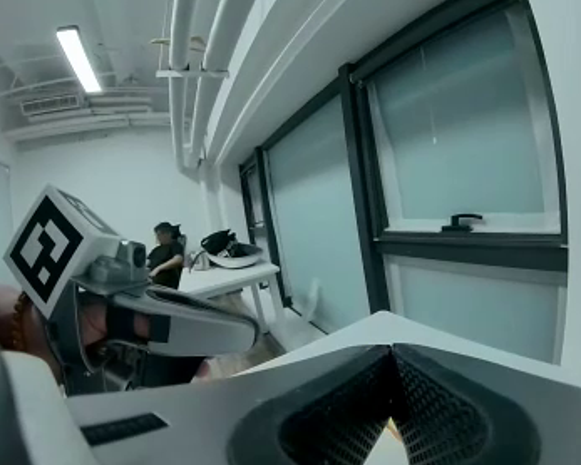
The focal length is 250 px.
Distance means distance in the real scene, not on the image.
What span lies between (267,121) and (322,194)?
2.421 ft

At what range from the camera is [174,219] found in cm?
391.6

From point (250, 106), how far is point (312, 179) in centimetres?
68.5

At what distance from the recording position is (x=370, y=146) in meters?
1.072

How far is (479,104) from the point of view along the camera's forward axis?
58.5cm

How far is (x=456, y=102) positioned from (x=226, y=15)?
1043mm

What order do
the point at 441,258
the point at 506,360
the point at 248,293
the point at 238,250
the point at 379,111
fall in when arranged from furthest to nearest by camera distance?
1. the point at 248,293
2. the point at 238,250
3. the point at 379,111
4. the point at 441,258
5. the point at 506,360

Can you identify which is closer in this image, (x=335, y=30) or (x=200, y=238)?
(x=335, y=30)

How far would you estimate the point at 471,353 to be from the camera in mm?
401

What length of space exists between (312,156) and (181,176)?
112.97 inches

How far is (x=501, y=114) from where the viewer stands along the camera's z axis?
0.525m

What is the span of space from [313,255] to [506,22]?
180.6cm

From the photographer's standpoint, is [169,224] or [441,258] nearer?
[441,258]

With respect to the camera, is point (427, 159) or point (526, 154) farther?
point (427, 159)

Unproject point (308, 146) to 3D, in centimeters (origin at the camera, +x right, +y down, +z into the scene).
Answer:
(10.7, -60.2, 175.4)

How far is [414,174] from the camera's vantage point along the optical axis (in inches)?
36.03

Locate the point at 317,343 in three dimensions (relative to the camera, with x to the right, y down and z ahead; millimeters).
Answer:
(59, 300, 663)

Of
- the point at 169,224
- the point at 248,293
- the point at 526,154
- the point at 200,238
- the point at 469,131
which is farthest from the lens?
the point at 200,238

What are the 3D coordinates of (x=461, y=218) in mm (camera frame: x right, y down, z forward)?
(579, -49, 733)

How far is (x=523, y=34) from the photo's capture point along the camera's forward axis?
1.265 ft

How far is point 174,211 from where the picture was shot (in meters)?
3.919

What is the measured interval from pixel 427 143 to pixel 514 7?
0.555 meters

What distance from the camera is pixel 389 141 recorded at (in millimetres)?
1012
